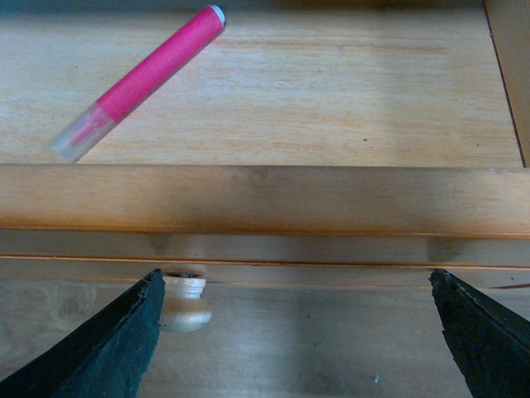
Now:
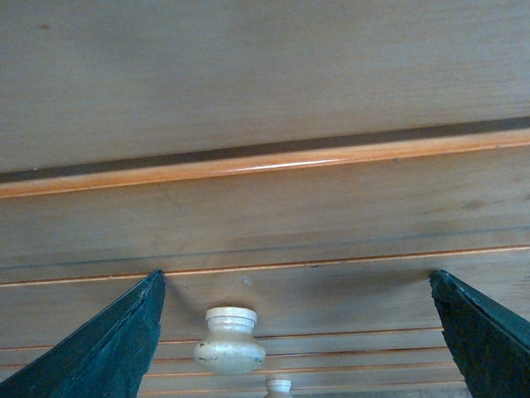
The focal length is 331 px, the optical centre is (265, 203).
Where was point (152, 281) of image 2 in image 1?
on the gripper
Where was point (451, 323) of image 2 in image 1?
on the gripper
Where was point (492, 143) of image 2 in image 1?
out of view
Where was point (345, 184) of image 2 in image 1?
out of view
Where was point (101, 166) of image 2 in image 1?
out of view
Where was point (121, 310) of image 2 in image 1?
on the gripper
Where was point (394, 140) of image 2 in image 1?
out of view
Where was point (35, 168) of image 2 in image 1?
out of view
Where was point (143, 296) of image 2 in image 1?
on the gripper
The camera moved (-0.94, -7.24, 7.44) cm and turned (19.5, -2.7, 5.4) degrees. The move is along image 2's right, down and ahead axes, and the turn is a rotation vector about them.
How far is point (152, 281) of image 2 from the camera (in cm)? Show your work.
Same point in image 1: it moves with the camera, so can't triangulate
Estimated depth ≈ 8.5 cm
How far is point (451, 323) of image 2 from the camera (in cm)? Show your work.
Same point in image 1: it moves with the camera, so can't triangulate
Estimated depth ≈ 8.8 cm
